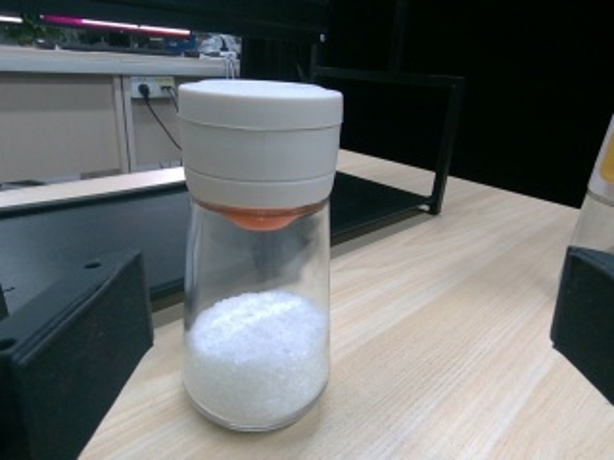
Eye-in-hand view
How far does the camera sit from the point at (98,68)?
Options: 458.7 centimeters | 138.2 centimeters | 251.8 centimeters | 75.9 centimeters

138.2 centimeters

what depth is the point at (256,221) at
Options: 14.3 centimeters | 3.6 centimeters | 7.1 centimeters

14.3 centimeters

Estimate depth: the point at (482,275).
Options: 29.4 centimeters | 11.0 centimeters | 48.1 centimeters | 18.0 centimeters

29.4 centimeters

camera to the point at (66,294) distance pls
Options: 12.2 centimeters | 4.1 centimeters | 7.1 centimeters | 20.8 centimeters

7.1 centimeters

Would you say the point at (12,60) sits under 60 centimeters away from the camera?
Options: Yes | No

No

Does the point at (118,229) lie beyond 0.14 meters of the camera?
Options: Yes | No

Yes

